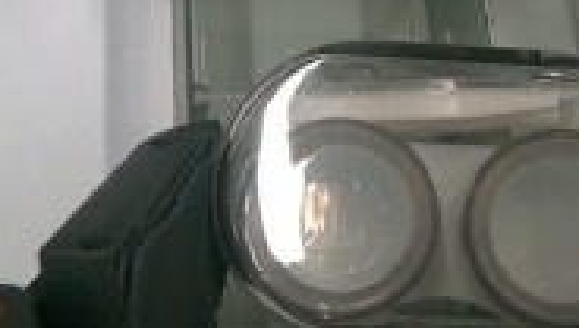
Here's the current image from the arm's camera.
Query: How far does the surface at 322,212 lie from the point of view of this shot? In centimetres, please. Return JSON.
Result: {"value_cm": 8}
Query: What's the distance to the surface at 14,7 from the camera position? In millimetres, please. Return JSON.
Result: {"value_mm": 174}
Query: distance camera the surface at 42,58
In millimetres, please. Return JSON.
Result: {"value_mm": 172}
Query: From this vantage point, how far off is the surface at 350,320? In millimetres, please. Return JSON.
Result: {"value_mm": 78}
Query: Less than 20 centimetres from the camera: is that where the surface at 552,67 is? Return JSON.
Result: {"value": true}
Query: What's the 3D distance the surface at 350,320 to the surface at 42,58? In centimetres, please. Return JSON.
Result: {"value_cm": 12}
